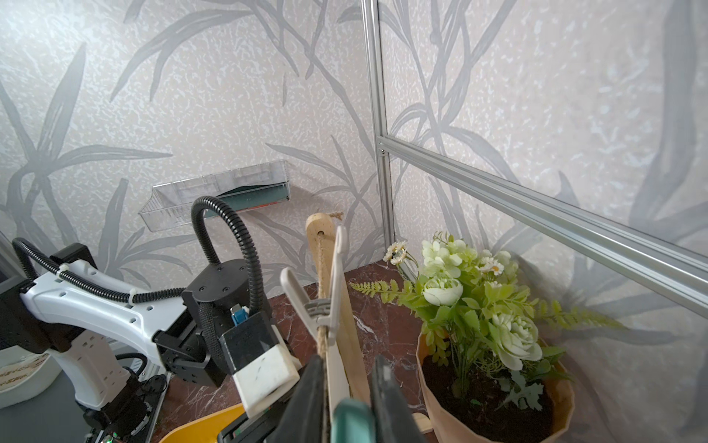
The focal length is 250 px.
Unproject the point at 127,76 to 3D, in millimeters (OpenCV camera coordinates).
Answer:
(-492, -307, 559)

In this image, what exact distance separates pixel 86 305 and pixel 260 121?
0.52 m

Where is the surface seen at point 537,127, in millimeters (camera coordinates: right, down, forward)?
(251, -117, 325)

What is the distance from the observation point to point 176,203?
686mm

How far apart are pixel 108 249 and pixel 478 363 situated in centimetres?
93.7

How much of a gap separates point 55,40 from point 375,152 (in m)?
0.76

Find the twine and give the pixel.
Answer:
[322, 268]

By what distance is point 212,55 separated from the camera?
0.58 meters

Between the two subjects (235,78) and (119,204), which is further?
(119,204)

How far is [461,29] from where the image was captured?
397 mm

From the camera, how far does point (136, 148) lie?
2.029 ft

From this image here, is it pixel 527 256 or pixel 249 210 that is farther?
pixel 249 210

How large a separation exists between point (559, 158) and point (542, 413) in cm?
32.3

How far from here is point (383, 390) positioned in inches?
2.64

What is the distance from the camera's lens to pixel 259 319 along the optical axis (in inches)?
6.50

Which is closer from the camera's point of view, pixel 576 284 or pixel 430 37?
pixel 576 284

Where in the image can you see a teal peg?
[352, 422]

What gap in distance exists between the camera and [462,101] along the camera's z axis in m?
0.44

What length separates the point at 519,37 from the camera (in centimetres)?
31.6
